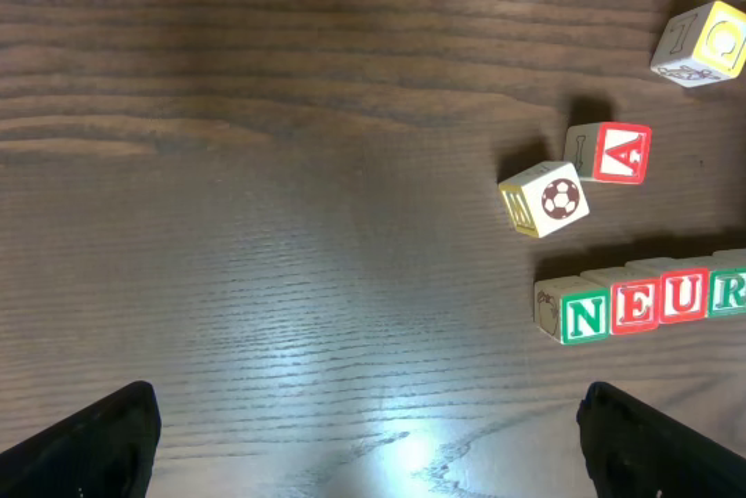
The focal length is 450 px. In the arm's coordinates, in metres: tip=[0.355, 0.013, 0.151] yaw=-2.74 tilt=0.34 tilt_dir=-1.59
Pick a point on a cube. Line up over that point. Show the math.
Cube: at (708, 40)
Spot straight below the gripper: (322, 268)
Error right in the image ≈ 0.195 m
Error up in the image ≈ 0.122 m
Image right, in the arm's axes = (cos(yaw), sin(yaw)) = (cos(-2.74), sin(-2.74)) = (-0.920, -0.391)
Image up, in the arm's axes = (-sin(yaw), cos(yaw)) = (0.391, -0.920)
Move = error right · image right + error up · image up = 0.195 · (-0.920, -0.391) + 0.122 · (0.391, -0.920) = (-0.132, -0.188) m
Goal = tip + move = (0.355, 0.013) + (-0.132, -0.188) = (0.223, -0.175) m
Length of the move = √((-0.132)² + (-0.188)²) = 0.230 m
Lined up already (within 0.02 m)? 0.230 ≥ 0.02, so no
